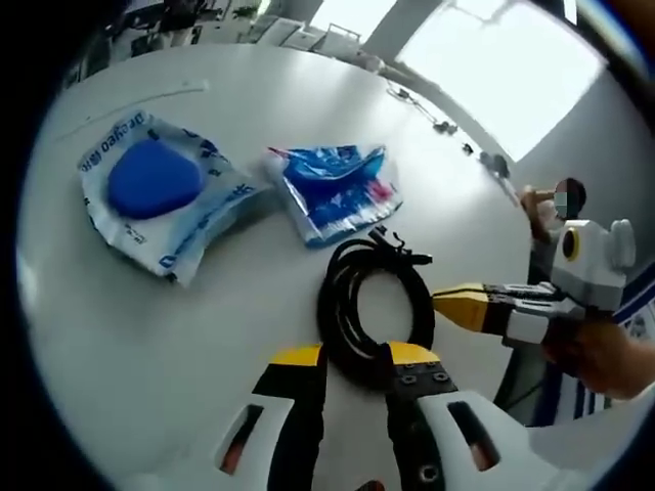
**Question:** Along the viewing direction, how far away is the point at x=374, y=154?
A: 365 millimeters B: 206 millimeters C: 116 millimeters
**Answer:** B

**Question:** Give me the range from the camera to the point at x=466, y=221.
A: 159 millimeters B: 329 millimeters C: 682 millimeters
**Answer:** B

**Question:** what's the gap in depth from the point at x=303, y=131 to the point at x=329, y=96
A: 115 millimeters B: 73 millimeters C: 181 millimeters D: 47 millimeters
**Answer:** A

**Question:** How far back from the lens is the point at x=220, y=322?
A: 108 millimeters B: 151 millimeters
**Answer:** A

